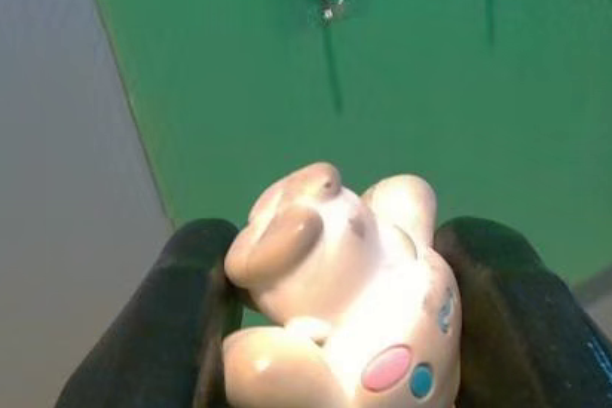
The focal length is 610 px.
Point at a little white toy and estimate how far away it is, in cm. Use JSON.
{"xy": [354, 371], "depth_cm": 7.2}
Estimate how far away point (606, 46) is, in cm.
38.7
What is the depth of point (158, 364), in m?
0.062
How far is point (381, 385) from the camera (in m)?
0.071
